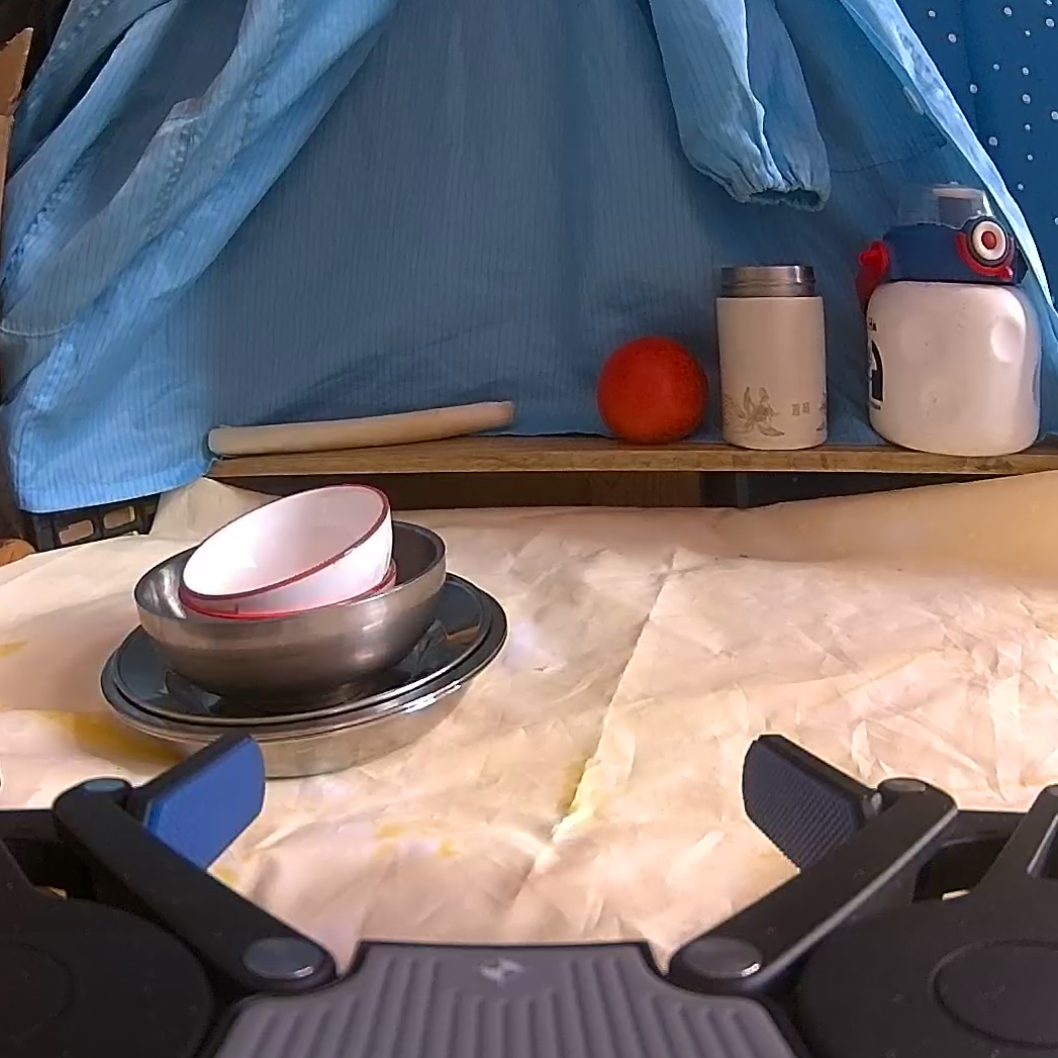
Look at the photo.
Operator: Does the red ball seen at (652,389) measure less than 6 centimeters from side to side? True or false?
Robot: False
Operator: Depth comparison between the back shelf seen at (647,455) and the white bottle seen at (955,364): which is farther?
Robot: back shelf
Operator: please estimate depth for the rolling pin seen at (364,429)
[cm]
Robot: 52.8
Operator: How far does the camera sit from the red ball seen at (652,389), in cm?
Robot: 44.0
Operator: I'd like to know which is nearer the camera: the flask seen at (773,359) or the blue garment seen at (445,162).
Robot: flask
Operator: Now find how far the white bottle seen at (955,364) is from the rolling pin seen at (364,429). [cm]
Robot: 39.3
